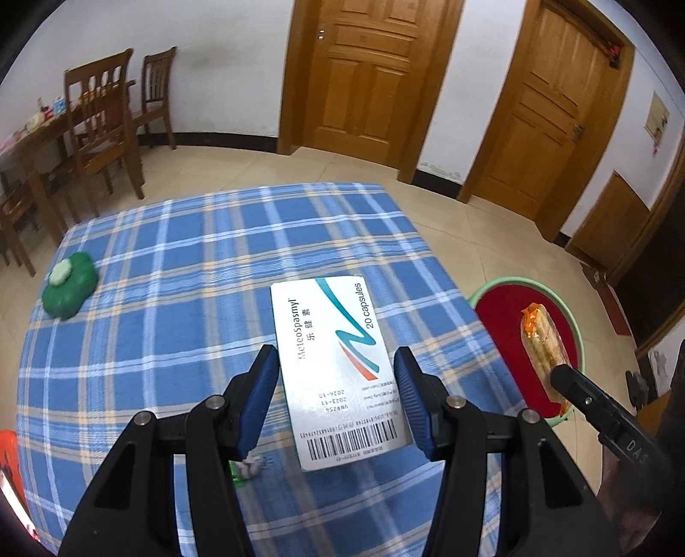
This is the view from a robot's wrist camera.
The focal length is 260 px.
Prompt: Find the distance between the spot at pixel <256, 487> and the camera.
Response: ~13.8 centimeters

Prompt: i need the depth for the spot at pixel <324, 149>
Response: ~185.2 centimeters

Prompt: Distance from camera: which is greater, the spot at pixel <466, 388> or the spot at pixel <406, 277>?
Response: the spot at pixel <406, 277>

